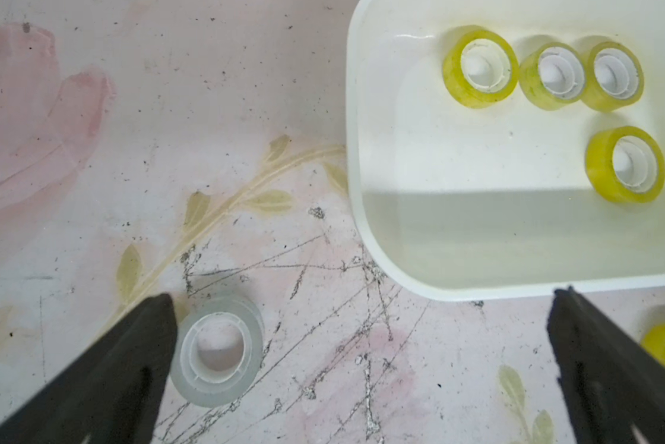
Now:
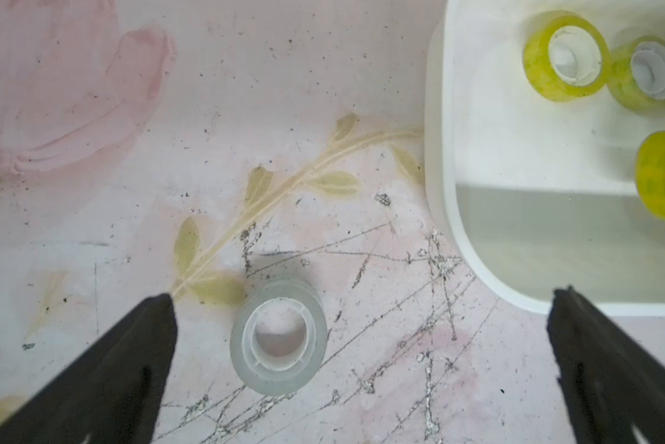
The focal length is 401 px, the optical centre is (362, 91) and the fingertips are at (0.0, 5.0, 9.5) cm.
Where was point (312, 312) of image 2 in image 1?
[248, 324]
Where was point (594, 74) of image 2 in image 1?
[505, 81]
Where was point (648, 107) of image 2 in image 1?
[559, 106]
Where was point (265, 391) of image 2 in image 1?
[207, 404]
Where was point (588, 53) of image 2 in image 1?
[499, 62]
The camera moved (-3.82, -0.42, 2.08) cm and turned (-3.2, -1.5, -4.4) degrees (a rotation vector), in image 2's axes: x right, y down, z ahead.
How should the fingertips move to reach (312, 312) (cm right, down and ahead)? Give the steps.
Same point in image 1: (248, 324)
Lens distortion: small
Without the rotation = (248, 324) rotated by (3.2, 1.5, 4.4) degrees = (246, 285)
Parallax in x = 246 − 312 = -66 px
Pixels from centre = 246 − 362 = -116 px
Depth = (focal length × move right − pixels from centre × move ahead) / parallax = (401 × (-3.82) − (-116) × 2.08) / (-66) = (-1531.82 − (-241.28)) / (-66) = -1290.54 / (-66) = 19.6 cm
Right of the camera ≈ -2.4 cm
Down from the camera ≈ 10.2 cm
Offset = (right, down, depth) − fingertips = (-2.4, 10.2, 19.6) − (0.0, 5.0, 9.5) = (-2.4, 5.2, 10.1) cm
Would the fingertips close on that exact spot? no
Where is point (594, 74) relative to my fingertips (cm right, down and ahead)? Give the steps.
Same point in image 1: (505, 81)
Lens distortion: small
Without the rotation = (505, 81) rotated by (3.2, 1.5, 4.4) degrees = (518, 70)
Parallax in x = 518 − 594 = -76 px
Pixels from centre = 518 − 362 = 156 px
Depth = (focal length × move right − pixels from centre × move ahead) / parallax = (401 × (-3.82) − 156 × 2.08) / (-76) = (-1531.82 − 324.48) / (-76) = -1856.3 / (-76) = 24.4 cm
Right of the camera = (x − centre x) × depth / focal length = (594 − 362) × 24.4 / 401 = 14.1 cm
Down from the camera = (y − centre y) × depth / focal length = (74 − 91) × 24.4 / 401 = -1.0 cm
Offset = (right, down, depth) − fingertips = (14.1, -1.0, 24.4) − (0.0, 5.0, 9.5) = (14.1, -6.0, 14.9) cm
Would the fingertips close on that exact spot? no
